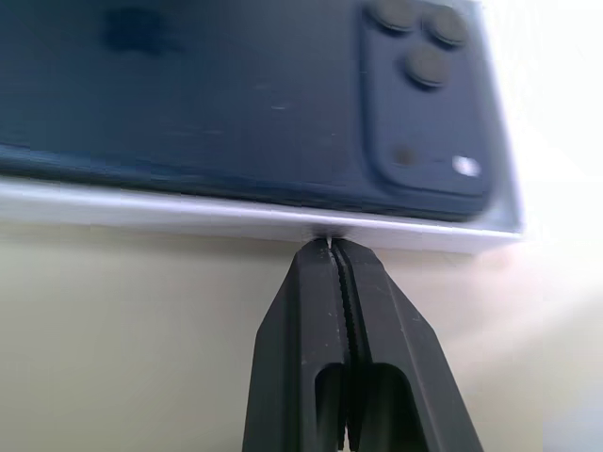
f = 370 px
How far away from the viewer does the spot at (x=374, y=45) sit? Tell me briefly.
Answer:
Depth: 11cm.
I want to know how far the spot at (x=85, y=197) is from the camera. Tell me briefly.
Answer:
About 8cm from the camera.
Between the spot at (x=487, y=73) and the spot at (x=328, y=225), which is at greater depth? Tell me briefly.
Answer:
I'd go with the spot at (x=487, y=73).
